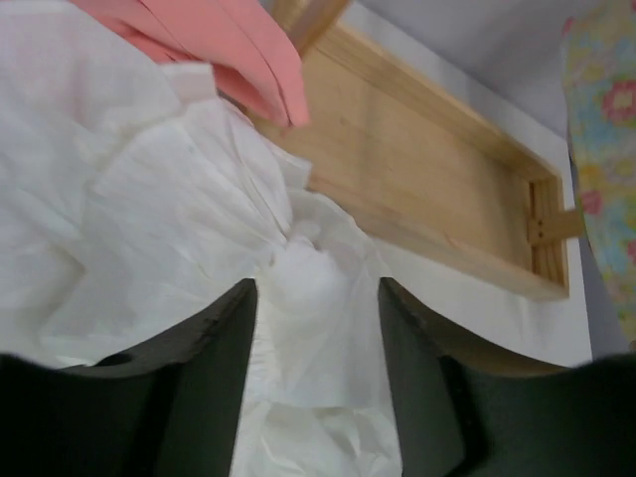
Relative to the camera, is the point at [168, 89] farther off than the point at [238, 78]?
Options: Yes | No
Answer: No
What's the as-the-crow-flies distance from the point at [309, 389] to the point at [238, 78]?
Options: 282 mm | 513 mm
Answer: 282 mm
Can you tell how far the point at [408, 275] is from the camera?
Options: 2460 mm | 854 mm | 1450 mm | 503 mm
Answer: 503 mm
Estimate the distance between the camera and the point at [489, 393].
Options: 25 mm | 37 mm | 55 mm | 81 mm
Answer: 55 mm
Farther one, the point at [506, 98] or the point at [486, 438]?
Options: the point at [486, 438] | the point at [506, 98]
Answer: the point at [506, 98]
Camera distance of the point at [309, 389]?
Options: 90 mm | 182 mm | 368 mm
Answer: 368 mm
How far does the point at [408, 275] sit from the point at [489, 393]?
Options: 458 mm | 805 mm | 1413 mm
Answer: 458 mm
